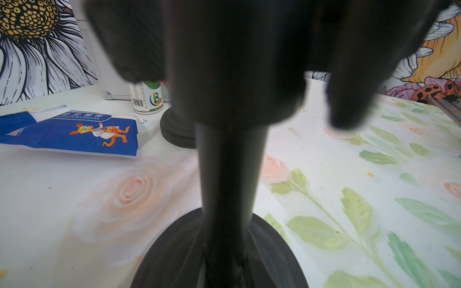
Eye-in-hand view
Q: How much up-down offset separates the green-capped white bottle from the TCP's approach line in the tool frame?
Options: down 2.2cm | up 2.2cm
A: up 2.2cm
Q: How much reach is still needed along the approach axis to get level with the green-capped white bottle?
Options: 12.4cm | 34.9cm | 7.4cm | 20.8cm
A: 20.8cm
Q: Moving forward 8cm along where it's aimed, does the hand stay short of the blue gauze bandage packet?
Options: Yes | No
A: Yes
Q: To get my fingers lined up with the blue gauze bandage packet, which way and how far do I move sideways?
Options: left 16.8cm | right 16.8cm
A: left 16.8cm
